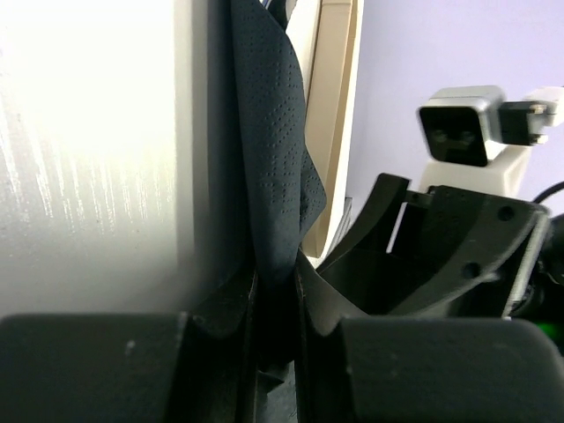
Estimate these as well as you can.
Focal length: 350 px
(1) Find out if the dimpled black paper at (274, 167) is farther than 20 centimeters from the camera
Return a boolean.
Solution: False
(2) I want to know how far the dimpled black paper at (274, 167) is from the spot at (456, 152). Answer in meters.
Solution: 0.154
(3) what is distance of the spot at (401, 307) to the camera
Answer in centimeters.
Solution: 16.1
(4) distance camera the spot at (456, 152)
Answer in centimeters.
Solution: 21.5
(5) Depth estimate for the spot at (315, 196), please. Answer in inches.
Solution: 5.5
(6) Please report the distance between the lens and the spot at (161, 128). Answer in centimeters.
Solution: 9.0
